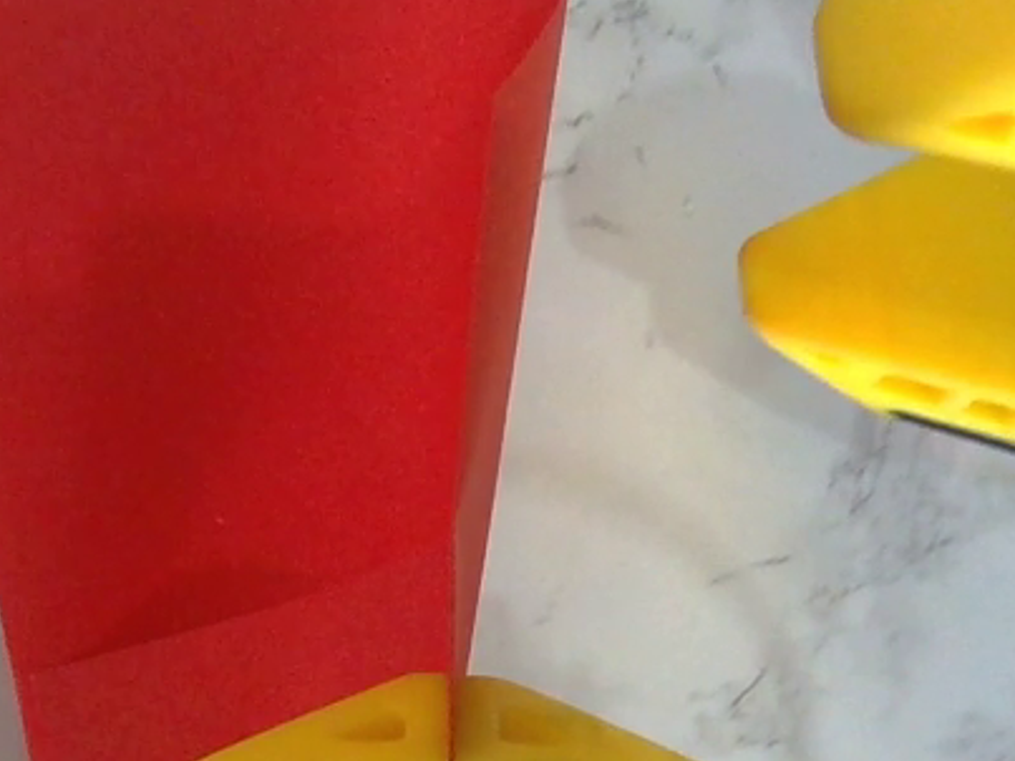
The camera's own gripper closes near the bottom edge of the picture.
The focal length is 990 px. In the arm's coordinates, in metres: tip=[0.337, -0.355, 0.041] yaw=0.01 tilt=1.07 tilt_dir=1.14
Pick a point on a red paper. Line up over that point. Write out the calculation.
Red paper: at (225, 139)
Spot straight below the gripper: (301, 749)
Offset right in the picture: about -0.021 m
Offset up in the picture: about 0.072 m
Picture right, in the arm's axes = (cos(yaw), sin(yaw)) = (cos(0.01), sin(0.01)) = (1.000, 0.010)
Picture up, in the arm's axes = (-sin(yaw), cos(yaw)) = (-0.010, 1.000)
Move = offset right * picture right + offset up * picture up = -0.021 * (1.000, 0.010) + 0.072 * (-0.010, 1.000) = (-0.022, 0.072) m
Goal = tip + move = (0.337, -0.355) + (-0.022, 0.072) = (0.315, -0.283) m
Distance to move = sqrt((-0.022)^2 + 0.072^2) = 0.075 m
Lined up already (within 0.02 m)? 0.075 >= 0.02, so no
